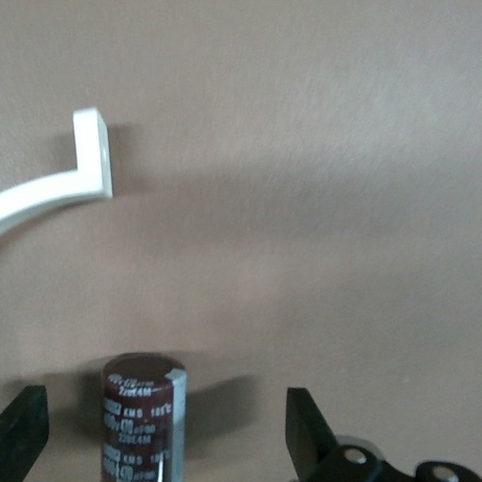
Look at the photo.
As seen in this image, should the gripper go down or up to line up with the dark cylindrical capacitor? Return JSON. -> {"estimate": "up"}
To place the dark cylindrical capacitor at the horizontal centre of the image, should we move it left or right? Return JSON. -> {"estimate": "right"}
